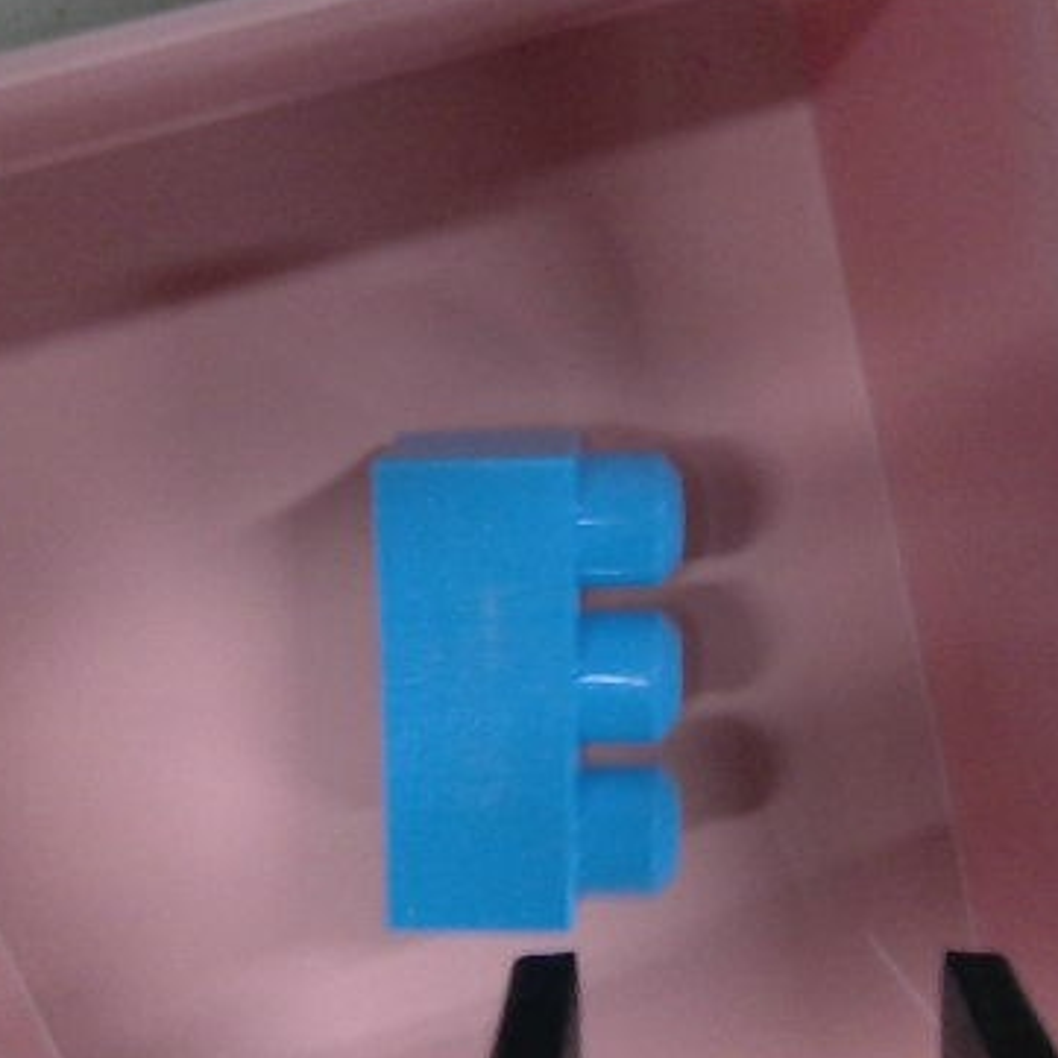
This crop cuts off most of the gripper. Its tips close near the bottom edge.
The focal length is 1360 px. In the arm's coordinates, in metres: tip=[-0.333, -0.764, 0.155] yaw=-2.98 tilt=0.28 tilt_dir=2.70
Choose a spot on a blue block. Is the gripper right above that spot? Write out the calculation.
Blue block: pixel (508, 678)
Going straight down, the gripper lands at: (597, 667)
Gap right in the image ≈ -0.018 m
Gap up in the image ≈ -0.001 m
Image right, in the arm's axes = (cos(yaw), sin(yaw)) = (cos(-2.98), sin(-2.98)) = (-0.987, -0.161)
Image up, in the arm's axes = (-sin(yaw), cos(yaw)) = (0.161, -0.987)
Move = gap right · image right + gap up · image up = -0.018 · (-0.987, -0.161) + (-0.001) · (0.161, -0.987) = (0.018, 0.004) m
Goal = tip + move = (-0.333, -0.764) + (0.018, 0.004) = (-0.315, -0.760) m
Distance to move = √(0.018² + 0.004²) = 0.018 m
Lined up (within 0.02 m)? 0.018 < 0.02, so yes
